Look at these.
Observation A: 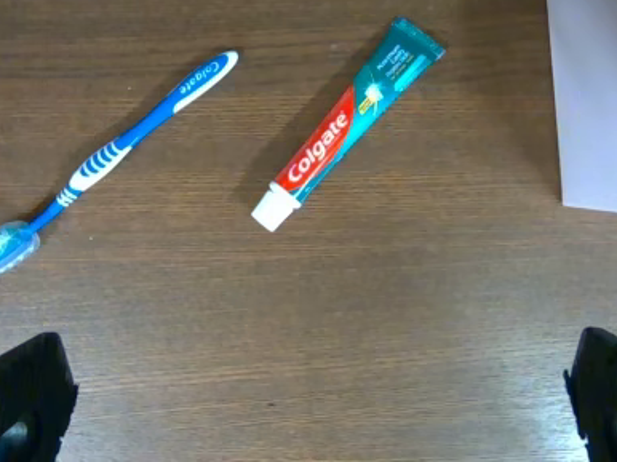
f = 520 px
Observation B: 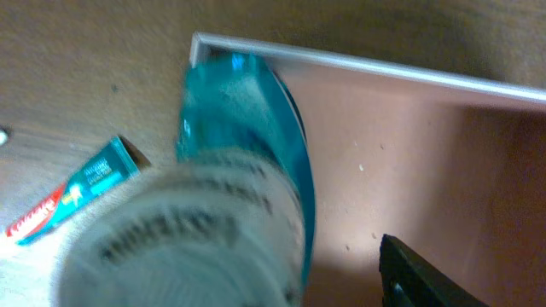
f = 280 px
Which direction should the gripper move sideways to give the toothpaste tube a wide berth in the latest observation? Right
